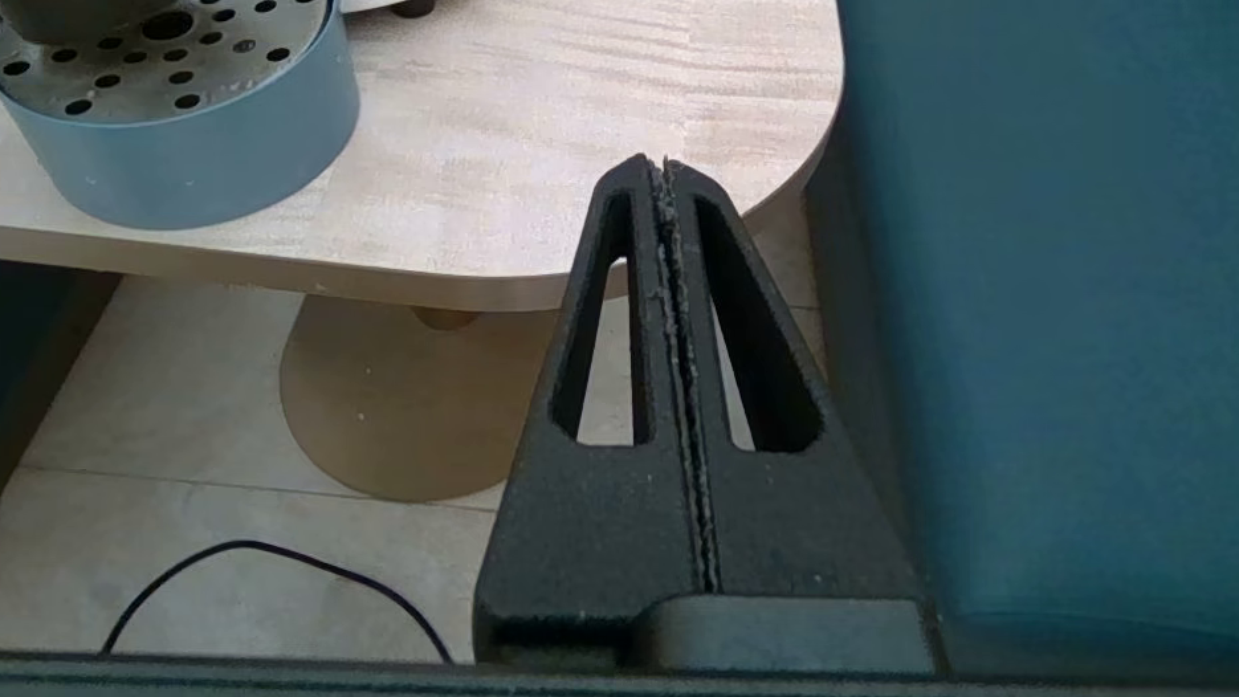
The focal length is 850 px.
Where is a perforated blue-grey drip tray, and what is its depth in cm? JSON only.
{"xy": [187, 118], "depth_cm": 27.0}
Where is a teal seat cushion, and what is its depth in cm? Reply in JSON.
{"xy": [1119, 171], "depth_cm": 76.7}
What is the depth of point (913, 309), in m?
0.694
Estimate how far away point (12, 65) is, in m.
0.286
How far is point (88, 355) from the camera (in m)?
1.111
